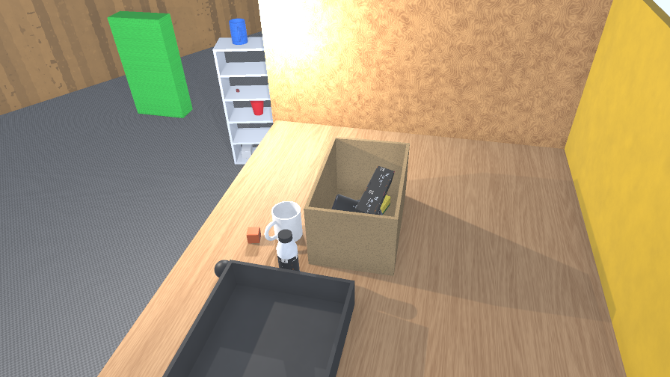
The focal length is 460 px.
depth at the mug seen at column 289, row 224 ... 1100 mm
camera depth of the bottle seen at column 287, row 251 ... 977 mm
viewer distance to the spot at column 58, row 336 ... 1811 mm
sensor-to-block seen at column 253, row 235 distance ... 1123 mm
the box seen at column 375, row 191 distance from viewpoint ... 1055 mm
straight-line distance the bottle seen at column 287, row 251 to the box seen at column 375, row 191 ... 245 mm
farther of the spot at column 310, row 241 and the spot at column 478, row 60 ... the spot at column 478, row 60
